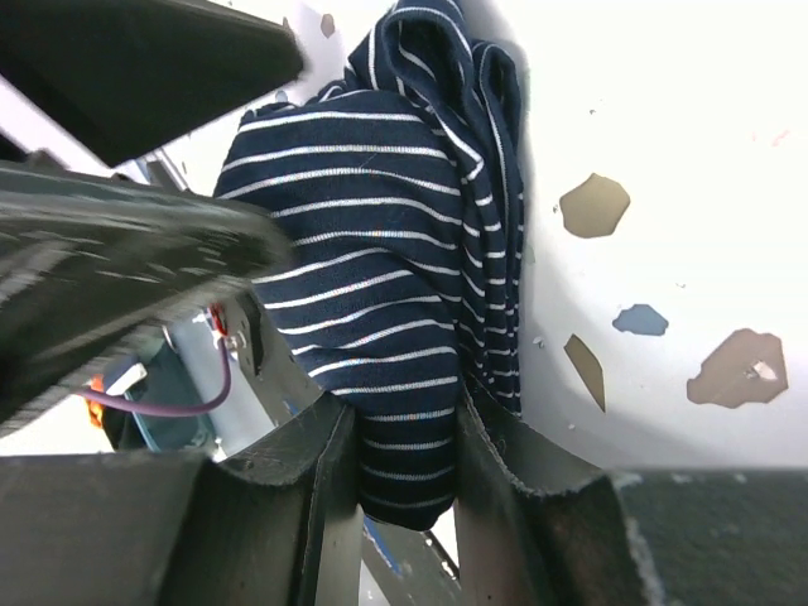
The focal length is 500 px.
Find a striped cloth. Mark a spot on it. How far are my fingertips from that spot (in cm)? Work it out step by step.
Where the fingertips would meet: pixel (409, 370), depth ≈ 14.9 cm
Striped cloth: pixel (388, 177), depth ≈ 9.9 cm
Ahead = object depth - fingertip depth = 9.9 - 14.9 = -5.0 cm
Right of the fingertips ≈ -0.4 cm
Down from the fingertips ≈ -4.5 cm
Total distance = sqrt(ahead^2 + right^2 + down^2) = sqrt((-5.0)^2 + (-0.4)^2 + (-4.5)^2) = 6.7 cm
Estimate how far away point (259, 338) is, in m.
0.333
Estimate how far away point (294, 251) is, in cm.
10.1
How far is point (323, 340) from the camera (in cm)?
10.7
